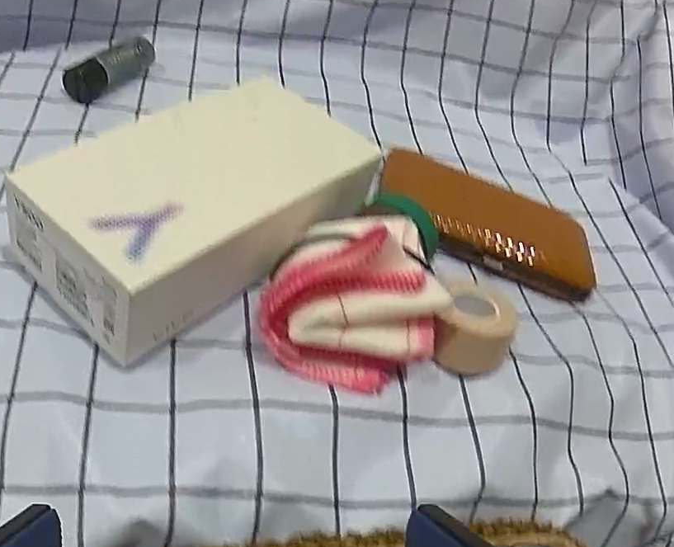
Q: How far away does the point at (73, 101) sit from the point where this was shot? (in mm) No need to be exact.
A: 385 mm
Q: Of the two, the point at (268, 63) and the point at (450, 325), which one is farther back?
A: the point at (268, 63)
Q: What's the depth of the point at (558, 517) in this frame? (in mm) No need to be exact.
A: 274 mm
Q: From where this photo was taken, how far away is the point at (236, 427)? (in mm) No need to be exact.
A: 237 mm
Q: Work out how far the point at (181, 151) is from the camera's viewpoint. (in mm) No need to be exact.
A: 286 mm
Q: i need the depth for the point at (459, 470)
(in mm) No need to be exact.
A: 260 mm
